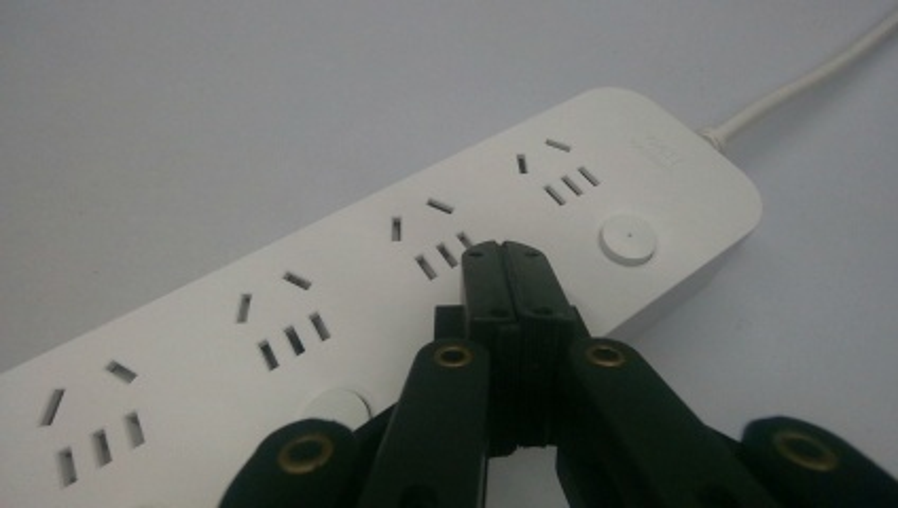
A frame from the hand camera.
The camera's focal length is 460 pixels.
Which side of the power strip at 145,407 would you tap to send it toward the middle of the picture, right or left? left
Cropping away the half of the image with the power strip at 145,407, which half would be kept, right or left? right
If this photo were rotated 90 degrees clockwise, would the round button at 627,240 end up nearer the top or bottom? bottom
